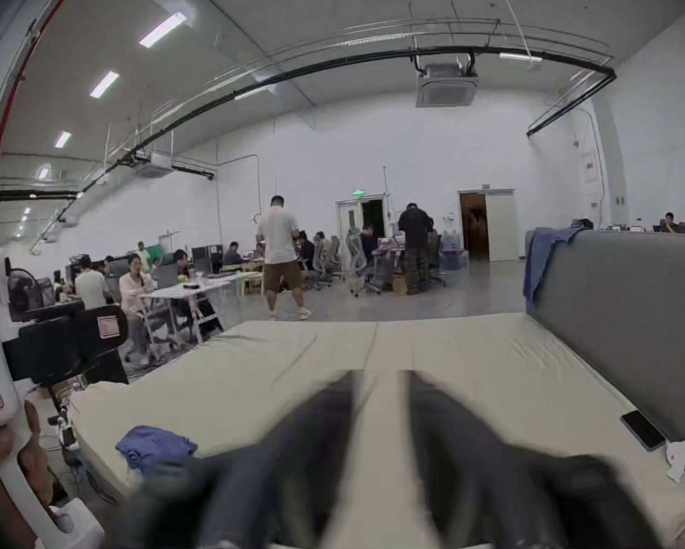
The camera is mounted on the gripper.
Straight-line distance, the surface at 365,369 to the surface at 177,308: 2.72 m.
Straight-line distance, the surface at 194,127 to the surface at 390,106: 6.49 m.
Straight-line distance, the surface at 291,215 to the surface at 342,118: 5.40 m.
